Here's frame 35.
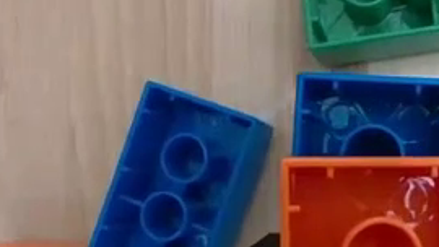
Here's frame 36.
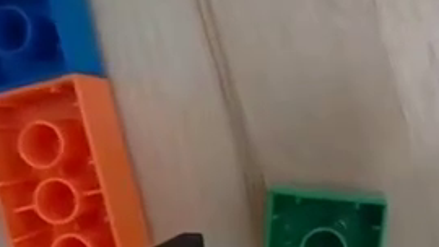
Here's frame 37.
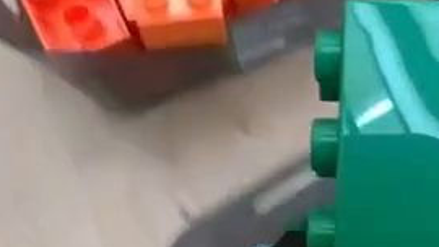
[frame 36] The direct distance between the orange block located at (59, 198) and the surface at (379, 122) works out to 94mm.
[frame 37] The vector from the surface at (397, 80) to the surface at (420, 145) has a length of 11mm.
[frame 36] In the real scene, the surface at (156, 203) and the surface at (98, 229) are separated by 20mm, point to point.
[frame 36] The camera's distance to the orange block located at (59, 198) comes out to 157mm.
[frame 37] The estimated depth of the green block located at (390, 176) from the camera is 79mm.
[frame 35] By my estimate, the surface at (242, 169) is 137mm from the camera.
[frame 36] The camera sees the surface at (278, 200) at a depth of 144mm.
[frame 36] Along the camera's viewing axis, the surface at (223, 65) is 163mm out.
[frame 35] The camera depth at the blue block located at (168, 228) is 145mm.
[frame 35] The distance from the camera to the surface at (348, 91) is 116mm.
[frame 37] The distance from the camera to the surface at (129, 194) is 267mm.
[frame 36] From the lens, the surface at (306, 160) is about 158mm away.
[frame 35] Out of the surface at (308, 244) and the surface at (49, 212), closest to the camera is the surface at (308, 244).
